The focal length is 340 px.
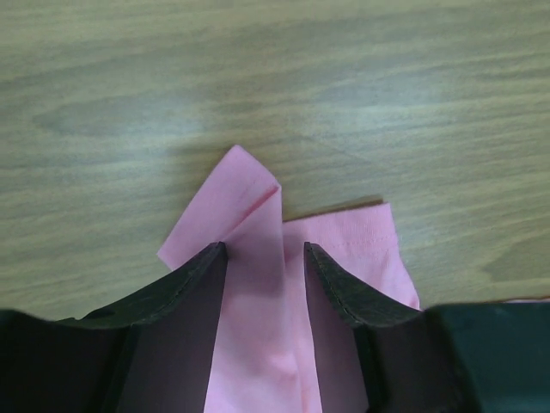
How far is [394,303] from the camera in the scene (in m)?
0.08

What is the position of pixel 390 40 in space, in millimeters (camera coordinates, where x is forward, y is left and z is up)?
(139, -47, 71)

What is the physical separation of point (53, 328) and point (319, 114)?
4.96 inches

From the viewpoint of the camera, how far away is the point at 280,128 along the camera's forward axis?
144 millimetres

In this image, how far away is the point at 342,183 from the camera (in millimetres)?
154

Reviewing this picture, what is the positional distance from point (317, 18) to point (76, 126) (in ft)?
0.35

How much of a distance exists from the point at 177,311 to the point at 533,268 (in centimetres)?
19.2

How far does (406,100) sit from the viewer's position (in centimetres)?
14.7

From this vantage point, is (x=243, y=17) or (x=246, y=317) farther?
(x=246, y=317)

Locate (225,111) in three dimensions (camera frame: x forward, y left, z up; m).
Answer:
(0.139, 0.021, 0.041)

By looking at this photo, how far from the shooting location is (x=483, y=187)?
0.16m

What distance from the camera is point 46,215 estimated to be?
14.2 centimetres

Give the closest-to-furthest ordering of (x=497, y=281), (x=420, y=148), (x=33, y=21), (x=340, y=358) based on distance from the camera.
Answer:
(x=340, y=358), (x=33, y=21), (x=420, y=148), (x=497, y=281)

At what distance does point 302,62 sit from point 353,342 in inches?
4.62

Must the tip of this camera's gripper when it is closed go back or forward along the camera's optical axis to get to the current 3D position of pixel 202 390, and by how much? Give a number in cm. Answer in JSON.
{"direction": "back", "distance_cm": 4.7}

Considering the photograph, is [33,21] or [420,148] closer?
[33,21]

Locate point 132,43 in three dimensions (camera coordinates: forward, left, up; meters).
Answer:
(0.128, 0.056, 0.064)

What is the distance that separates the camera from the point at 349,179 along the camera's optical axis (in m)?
0.15

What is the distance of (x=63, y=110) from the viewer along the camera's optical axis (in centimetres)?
13.2

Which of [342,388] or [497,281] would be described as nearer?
[342,388]

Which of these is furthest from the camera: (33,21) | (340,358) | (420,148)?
(420,148)

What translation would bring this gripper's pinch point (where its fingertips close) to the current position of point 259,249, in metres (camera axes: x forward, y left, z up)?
(0.003, 0.002, -0.001)

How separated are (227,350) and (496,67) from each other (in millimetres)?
180

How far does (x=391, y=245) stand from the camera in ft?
0.54

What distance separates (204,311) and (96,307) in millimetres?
83

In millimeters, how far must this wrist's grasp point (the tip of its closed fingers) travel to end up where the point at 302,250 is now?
21

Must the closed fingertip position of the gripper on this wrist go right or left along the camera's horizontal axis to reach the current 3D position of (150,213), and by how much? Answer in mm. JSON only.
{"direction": "left", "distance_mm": 50}
